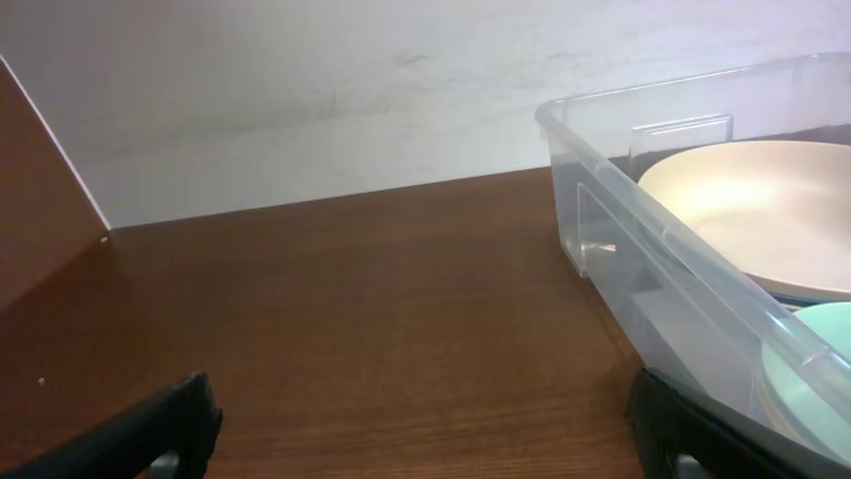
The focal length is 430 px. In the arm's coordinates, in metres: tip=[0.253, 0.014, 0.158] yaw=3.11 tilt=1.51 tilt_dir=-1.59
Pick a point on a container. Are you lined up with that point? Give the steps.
Container: at (749, 100)
Spot straight below the gripper: below the picture
Offset right in the picture ≈ 0.288 m
Offset up in the picture ≈ 0.336 m
Picture right, in the arm's axes = (cos(yaw), sin(yaw)) = (cos(3.11), sin(3.11)) = (-1.000, 0.032)
Picture up, in the arm's axes = (-sin(yaw), cos(yaw)) = (-0.032, -1.000)
Move = offset right × picture right + offset up × picture up = 0.288 × (-1.000, 0.032) + 0.336 × (-0.032, -1.000) = (-0.299, -0.327) m
Goal = tip + move = (0.253, 0.014) + (-0.299, -0.327) = (-0.046, -0.313) m
Length of the move = √((-0.299)² + (-0.327)²) = 0.443 m
Lined up (within 0.02 m)? 0.443 ≥ 0.02, so no
